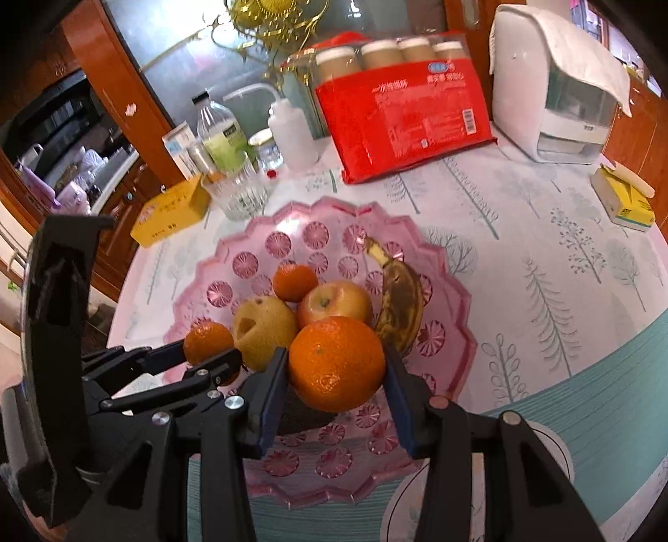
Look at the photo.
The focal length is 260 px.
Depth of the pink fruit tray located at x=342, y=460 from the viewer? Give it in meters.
0.16 m
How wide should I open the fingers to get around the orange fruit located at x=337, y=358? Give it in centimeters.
4 cm
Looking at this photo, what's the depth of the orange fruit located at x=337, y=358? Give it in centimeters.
10 cm
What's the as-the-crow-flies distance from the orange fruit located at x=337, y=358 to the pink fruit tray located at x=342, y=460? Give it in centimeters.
11 cm
